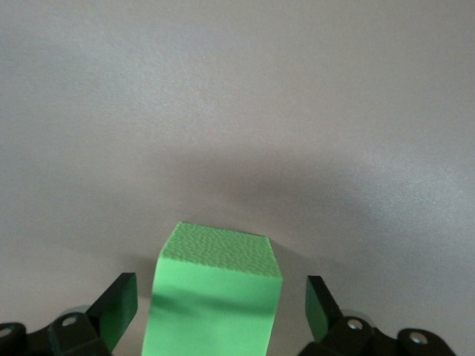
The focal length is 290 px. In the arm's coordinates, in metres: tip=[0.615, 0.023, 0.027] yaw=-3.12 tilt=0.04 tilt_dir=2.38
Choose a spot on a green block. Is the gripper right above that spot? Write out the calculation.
Green block: at (218, 279)
Where the gripper would land: (221, 289)
Gap right in the picture: about 0.000 m
Gap up in the picture: about 0.019 m
Picture right, in the arm's axes = (cos(yaw), sin(yaw)) = (cos(-3.12), sin(-3.12)) = (-1.000, -0.022)
Picture up, in the arm's axes = (-sin(yaw), cos(yaw)) = (0.022, -1.000)
Move = gap right * picture right + gap up * picture up = 0.000 * (-1.000, -0.022) + 0.019 * (0.022, -1.000) = (0.000, -0.019) m
New position = tip + move = (0.615, 0.023) + (0.000, -0.019) = (0.615, 0.004) m
Length of the move = sqrt(0.000^2 + (-0.019)^2) = 0.019 m
Lined up (within 0.02 m)? 0.019 < 0.02, so yes
